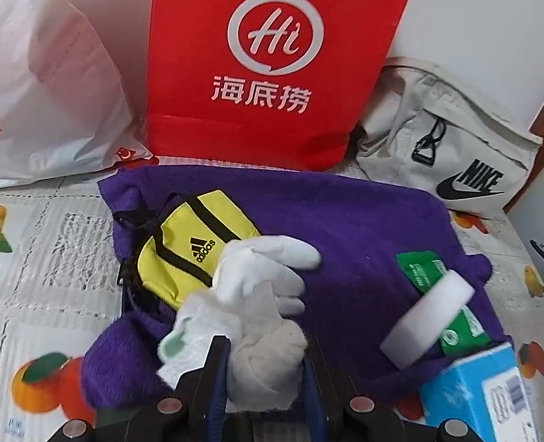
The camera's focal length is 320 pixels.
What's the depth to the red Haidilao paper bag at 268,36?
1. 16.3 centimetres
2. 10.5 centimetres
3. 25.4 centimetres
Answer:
3
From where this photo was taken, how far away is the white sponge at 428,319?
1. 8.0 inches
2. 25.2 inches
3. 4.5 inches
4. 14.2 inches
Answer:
1
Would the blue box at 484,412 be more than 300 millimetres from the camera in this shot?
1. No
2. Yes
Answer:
1
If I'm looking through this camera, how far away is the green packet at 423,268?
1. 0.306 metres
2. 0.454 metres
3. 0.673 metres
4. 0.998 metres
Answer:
1
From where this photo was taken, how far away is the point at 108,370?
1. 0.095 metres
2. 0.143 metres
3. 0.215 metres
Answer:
2
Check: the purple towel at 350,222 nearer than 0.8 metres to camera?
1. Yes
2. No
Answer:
1
